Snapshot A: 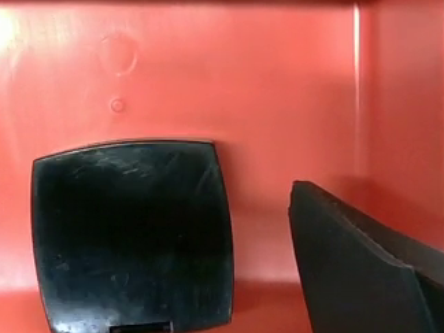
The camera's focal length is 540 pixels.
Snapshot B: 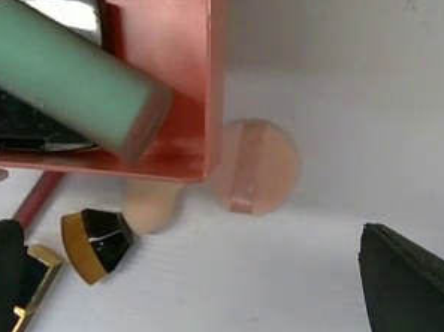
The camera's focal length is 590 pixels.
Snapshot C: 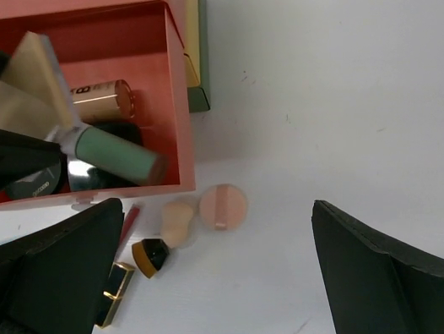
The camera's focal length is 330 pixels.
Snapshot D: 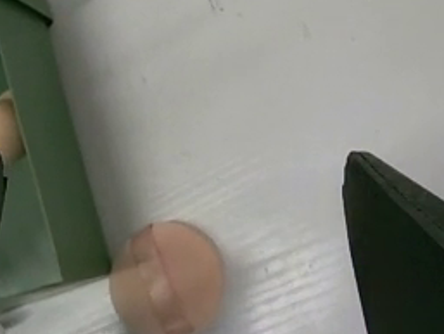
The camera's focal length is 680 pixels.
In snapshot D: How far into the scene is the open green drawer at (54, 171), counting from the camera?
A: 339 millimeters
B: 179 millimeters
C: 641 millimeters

A: 339 millimeters

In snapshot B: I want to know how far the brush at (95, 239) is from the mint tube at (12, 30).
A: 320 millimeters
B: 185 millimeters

B: 185 millimeters

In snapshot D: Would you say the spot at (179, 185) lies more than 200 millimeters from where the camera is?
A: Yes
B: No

A: Yes

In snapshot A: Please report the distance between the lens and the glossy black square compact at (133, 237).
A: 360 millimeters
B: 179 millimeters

B: 179 millimeters

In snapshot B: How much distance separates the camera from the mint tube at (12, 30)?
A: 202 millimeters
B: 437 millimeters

A: 202 millimeters

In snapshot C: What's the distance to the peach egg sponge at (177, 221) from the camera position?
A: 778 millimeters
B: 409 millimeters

B: 409 millimeters

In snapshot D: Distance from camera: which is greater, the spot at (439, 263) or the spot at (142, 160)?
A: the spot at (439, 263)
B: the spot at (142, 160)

B: the spot at (142, 160)

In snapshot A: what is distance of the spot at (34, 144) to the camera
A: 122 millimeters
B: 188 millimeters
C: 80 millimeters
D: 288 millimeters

B: 188 millimeters

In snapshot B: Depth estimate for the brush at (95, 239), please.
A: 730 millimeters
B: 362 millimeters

B: 362 millimeters

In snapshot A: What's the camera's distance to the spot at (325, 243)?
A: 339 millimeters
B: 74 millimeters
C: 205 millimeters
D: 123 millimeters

D: 123 millimeters

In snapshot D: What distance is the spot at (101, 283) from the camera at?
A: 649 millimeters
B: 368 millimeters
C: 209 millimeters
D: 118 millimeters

B: 368 millimeters

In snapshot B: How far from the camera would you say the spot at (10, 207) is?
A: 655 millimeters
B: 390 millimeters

B: 390 millimeters

